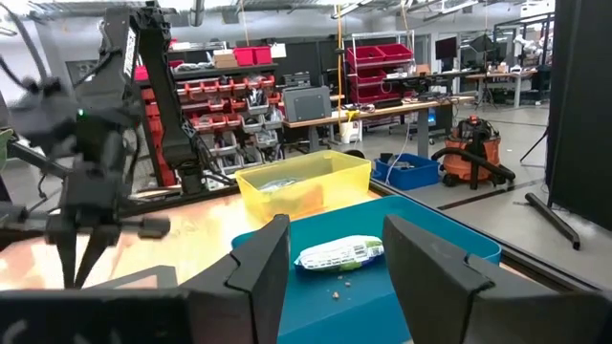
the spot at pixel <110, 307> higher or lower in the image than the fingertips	lower
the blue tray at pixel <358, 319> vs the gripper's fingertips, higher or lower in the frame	lower
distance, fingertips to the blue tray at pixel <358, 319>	196 mm
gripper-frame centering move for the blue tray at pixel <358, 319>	right by 34 mm, then down by 158 mm
